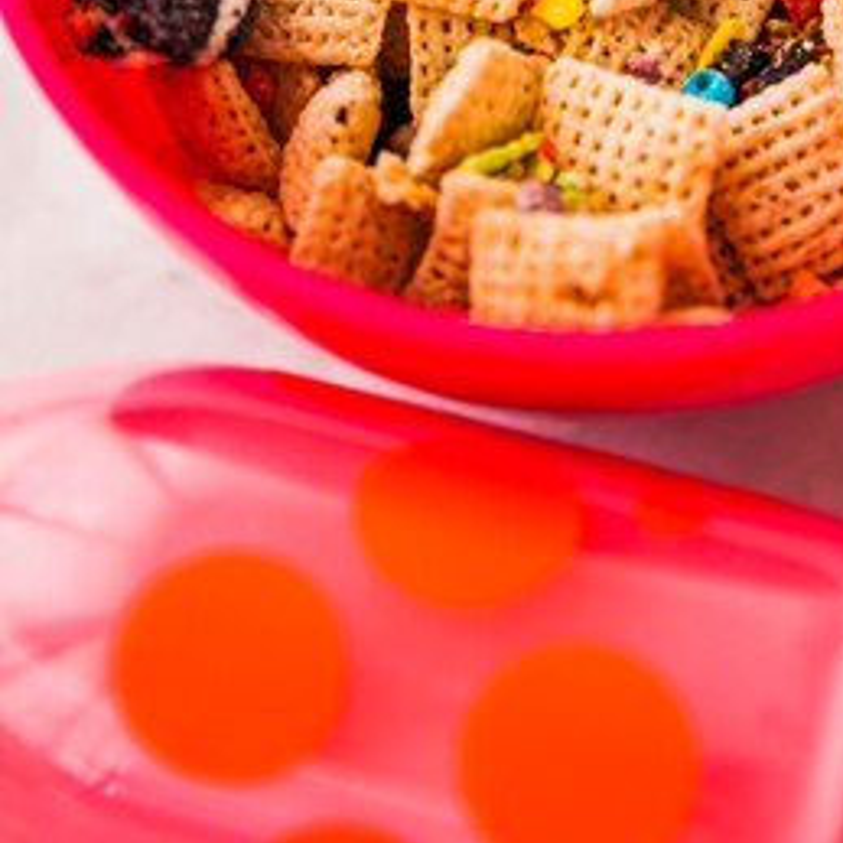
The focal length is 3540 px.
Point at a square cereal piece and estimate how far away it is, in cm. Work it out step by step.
Pixel: (799, 187)
Edge pixels: (789, 79), (812, 275)
Apparent span = √((812 - 789)² + (275 - 79)²) = 197 px
Real span ≈ 2.1 cm
Distance = focal length · real span / apparent span = 3540 · 2.1 / 197 = 37.7 cm
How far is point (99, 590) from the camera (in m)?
0.36
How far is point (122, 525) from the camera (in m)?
0.36
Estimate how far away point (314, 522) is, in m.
0.36
